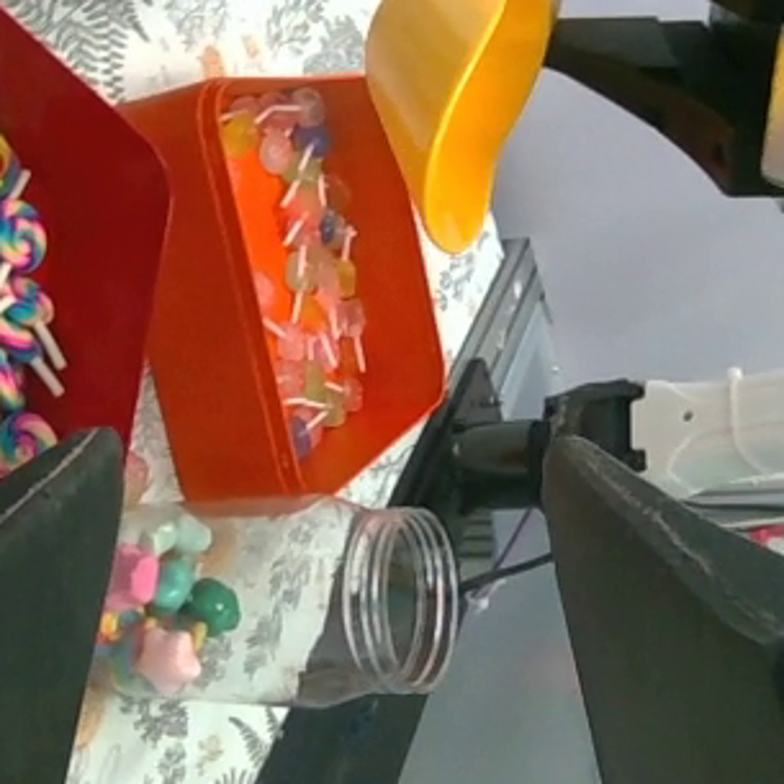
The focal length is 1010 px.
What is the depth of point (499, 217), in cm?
92.2
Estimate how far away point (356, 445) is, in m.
0.52
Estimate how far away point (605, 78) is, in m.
0.32
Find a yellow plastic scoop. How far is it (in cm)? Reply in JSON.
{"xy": [458, 29], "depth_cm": 26.7}
